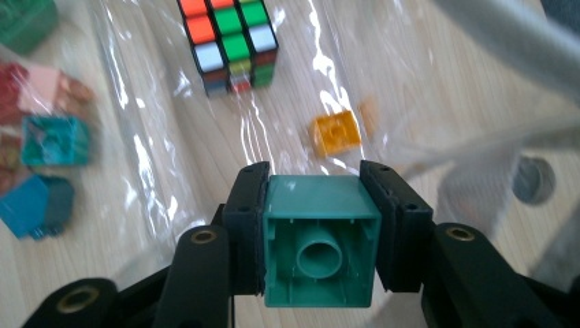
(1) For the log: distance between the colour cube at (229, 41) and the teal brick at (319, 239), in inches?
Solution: 6.1 in
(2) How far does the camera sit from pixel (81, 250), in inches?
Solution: 8.5 in
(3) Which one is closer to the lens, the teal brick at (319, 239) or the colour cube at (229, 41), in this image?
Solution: the teal brick
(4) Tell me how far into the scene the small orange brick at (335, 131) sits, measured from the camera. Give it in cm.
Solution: 24.1 cm
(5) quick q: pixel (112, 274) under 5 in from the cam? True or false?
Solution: false
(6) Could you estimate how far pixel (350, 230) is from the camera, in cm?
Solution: 9.4 cm
